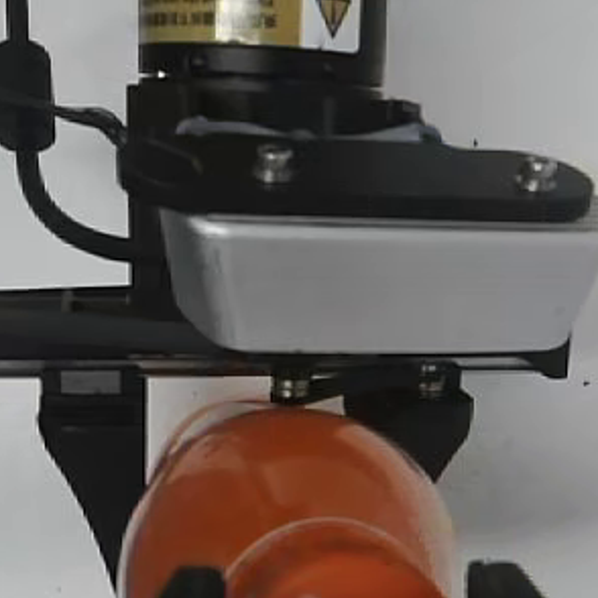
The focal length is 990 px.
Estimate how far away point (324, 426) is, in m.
0.179
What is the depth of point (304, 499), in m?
0.151
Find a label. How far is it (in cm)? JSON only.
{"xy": [310, 15], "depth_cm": 20.2}
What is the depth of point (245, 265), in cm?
15.0
